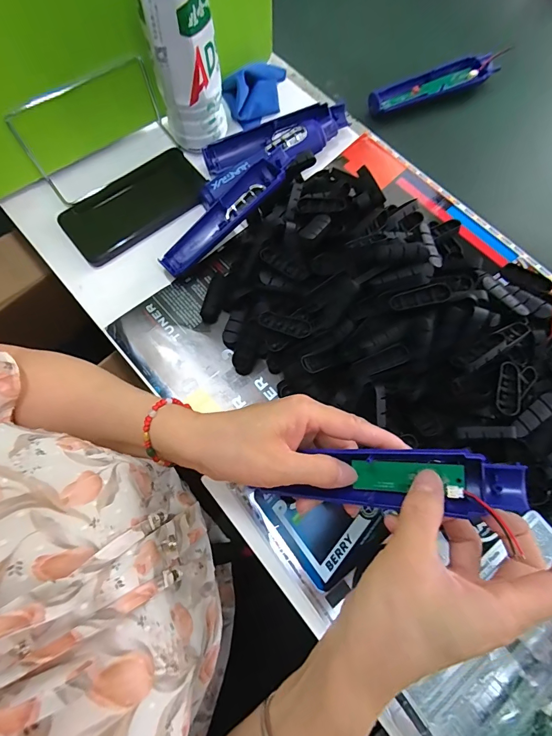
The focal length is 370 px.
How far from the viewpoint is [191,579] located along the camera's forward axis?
0.272 m

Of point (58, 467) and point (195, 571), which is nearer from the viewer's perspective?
point (58, 467)

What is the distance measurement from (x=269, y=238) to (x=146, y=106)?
25.4 cm

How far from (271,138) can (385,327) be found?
0.901ft

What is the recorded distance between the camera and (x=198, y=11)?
323 mm

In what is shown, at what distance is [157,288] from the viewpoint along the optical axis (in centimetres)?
38.5

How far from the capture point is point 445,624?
0.598ft

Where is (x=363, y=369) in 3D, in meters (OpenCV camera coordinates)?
(0.072, 0.002, 0.310)

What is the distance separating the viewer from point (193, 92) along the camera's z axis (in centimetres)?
37.5

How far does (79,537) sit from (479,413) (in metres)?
0.298

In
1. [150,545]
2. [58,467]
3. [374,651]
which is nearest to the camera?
[374,651]

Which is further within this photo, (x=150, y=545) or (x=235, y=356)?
(x=235, y=356)

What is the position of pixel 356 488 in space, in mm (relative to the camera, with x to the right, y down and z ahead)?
(55, 82, 254)

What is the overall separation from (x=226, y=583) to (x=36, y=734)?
247mm

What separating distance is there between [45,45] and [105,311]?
25.6cm

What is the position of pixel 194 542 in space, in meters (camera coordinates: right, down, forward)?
(-0.065, 0.138, 0.297)

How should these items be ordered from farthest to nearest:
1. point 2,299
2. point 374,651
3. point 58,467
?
1. point 2,299
2. point 58,467
3. point 374,651

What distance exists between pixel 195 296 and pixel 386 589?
303 mm

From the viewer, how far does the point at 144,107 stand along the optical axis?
0.443 m

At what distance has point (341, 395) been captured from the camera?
1.010ft

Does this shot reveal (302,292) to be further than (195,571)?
Yes

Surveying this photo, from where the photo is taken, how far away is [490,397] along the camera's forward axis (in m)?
0.298

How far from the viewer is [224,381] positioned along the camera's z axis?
355 mm
